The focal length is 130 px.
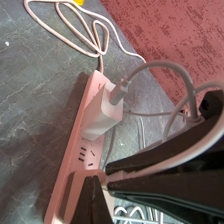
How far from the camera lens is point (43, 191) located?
13.0 cm

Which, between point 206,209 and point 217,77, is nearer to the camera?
point 206,209

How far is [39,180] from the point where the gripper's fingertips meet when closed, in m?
0.079

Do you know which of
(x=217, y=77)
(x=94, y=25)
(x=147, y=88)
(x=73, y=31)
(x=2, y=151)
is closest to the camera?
(x=2, y=151)

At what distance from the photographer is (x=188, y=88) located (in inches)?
3.70

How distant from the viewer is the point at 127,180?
8.3cm

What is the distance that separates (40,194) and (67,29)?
0.304 m

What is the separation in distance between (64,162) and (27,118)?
0.071 m

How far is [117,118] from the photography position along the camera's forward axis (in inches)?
5.04

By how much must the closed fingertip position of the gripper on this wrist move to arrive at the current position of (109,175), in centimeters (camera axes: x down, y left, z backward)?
(-0.5, -1.3, -0.2)

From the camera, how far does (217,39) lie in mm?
495

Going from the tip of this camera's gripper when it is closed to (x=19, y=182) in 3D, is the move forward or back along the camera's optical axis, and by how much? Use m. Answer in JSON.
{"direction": "forward", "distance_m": 0.023}

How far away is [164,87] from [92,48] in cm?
42.8

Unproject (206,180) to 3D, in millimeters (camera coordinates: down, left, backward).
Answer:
(31, -45, -70)

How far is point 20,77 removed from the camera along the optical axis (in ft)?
0.522

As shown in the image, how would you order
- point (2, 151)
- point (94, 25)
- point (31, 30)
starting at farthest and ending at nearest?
point (94, 25), point (31, 30), point (2, 151)

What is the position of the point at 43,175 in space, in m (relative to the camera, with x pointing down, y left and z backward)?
(0.069, 0.080, -0.136)

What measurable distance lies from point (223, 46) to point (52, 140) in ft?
2.025

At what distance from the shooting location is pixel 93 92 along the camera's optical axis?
0.690 feet

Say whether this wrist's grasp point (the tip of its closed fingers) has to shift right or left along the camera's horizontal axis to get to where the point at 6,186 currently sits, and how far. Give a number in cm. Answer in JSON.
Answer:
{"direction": "left", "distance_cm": 8.8}

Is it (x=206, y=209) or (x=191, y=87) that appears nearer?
(x=206, y=209)

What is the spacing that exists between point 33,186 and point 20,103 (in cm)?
9.6

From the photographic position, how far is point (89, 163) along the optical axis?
0.153 meters

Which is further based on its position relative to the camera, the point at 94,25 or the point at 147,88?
the point at 147,88

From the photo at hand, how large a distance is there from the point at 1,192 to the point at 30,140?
0.053 m

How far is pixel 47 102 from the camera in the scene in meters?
0.174

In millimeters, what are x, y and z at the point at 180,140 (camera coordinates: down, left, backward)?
(17, -42, -89)
